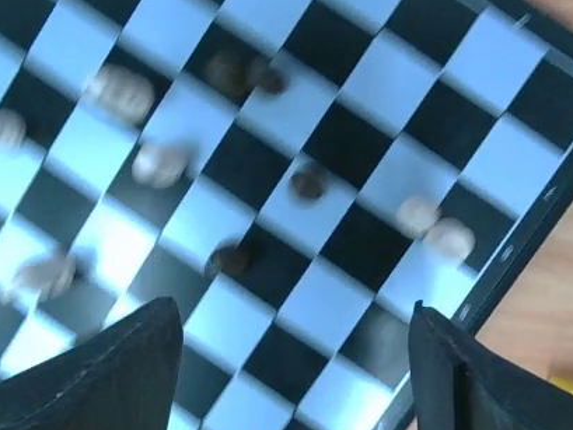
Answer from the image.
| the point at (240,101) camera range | 27 centimeters |
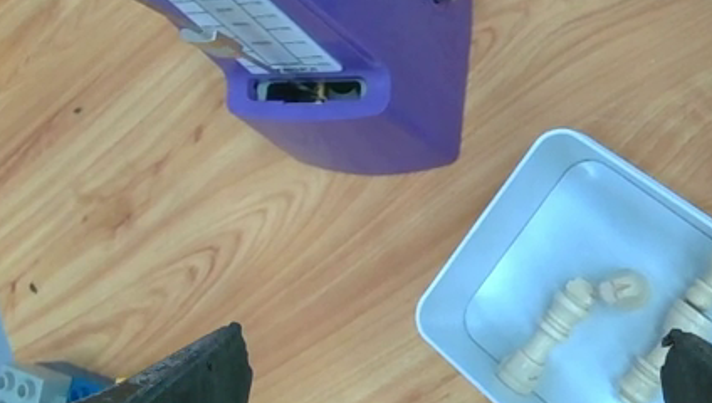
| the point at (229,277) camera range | 40 centimeters |
